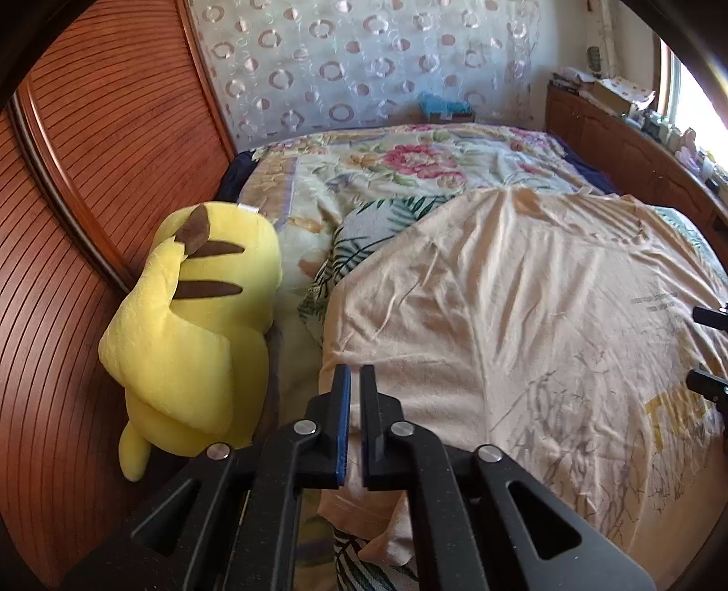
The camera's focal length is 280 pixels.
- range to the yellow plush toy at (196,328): 26.4 cm
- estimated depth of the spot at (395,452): 7.2 cm
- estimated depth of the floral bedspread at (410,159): 84.0 cm
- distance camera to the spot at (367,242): 23.8 cm
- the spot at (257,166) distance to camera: 83.7 cm
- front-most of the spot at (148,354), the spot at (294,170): The spot at (148,354)
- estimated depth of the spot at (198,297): 30.4 cm
